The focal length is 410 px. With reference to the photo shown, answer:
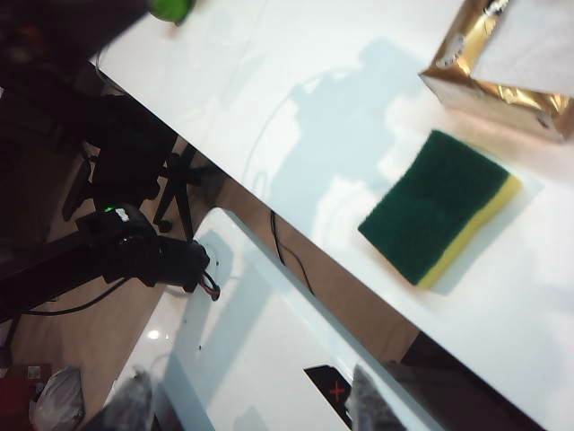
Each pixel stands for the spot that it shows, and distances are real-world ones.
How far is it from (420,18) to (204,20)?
0.451 m

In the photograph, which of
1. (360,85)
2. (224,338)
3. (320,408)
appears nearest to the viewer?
(320,408)

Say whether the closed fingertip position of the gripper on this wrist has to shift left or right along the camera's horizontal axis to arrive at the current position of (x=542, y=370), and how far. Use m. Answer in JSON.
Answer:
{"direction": "right", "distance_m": 0.164}

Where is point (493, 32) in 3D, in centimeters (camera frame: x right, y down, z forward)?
(12.7, -11.4, 25.8)

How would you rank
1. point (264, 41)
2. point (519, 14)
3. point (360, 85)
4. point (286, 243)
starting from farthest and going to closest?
point (286, 243)
point (264, 41)
point (360, 85)
point (519, 14)

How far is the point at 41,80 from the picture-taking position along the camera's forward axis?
1.484 m

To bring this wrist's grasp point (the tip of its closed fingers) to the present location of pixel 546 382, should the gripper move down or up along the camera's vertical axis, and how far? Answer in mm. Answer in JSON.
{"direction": "down", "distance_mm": 66}

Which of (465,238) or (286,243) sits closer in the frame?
(465,238)

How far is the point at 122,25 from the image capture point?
1.002 feet

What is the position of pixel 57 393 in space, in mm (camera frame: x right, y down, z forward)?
(-1510, 1156, 2635)

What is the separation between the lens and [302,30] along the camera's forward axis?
0.502 meters

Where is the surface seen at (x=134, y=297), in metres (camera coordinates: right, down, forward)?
(-0.911, 0.483, 2.374)

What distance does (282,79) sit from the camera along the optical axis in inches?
20.08

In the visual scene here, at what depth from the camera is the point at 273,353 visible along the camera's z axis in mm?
421

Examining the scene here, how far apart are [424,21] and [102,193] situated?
161.6cm

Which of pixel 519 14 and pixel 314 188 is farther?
pixel 314 188

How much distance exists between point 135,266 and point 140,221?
0.051m

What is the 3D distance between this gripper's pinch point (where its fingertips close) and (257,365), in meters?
0.359

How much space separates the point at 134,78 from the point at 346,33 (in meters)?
0.615

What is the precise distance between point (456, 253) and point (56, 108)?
1629mm

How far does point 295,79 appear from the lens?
1.614 feet

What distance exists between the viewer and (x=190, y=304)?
54.5 centimetres

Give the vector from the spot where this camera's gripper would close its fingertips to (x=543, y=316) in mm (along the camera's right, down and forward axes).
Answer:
(168, 28, 164)

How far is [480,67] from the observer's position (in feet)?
0.855

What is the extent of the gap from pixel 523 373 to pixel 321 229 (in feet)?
0.684

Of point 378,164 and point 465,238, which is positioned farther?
point 378,164

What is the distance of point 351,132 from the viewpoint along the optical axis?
41.0cm
